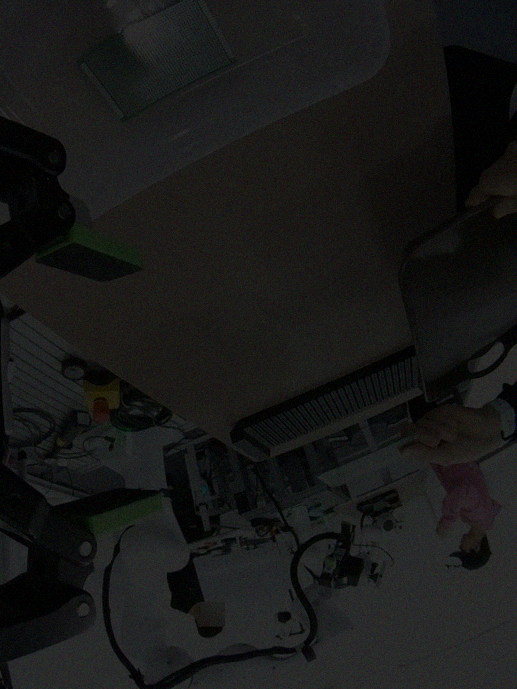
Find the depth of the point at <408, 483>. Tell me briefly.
The point at <408, 483> sits about 232.1 cm away.
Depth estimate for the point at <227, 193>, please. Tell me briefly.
About 41.2 cm.
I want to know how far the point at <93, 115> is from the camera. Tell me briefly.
Estimated at 29.8 cm.
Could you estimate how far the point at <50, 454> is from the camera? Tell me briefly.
104.2 cm or so.
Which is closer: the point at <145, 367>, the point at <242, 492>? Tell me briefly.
Closer: the point at <145, 367>
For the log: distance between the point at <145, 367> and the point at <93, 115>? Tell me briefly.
roughly 41.4 cm
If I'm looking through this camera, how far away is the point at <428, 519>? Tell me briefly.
Maybe 375.8 cm.
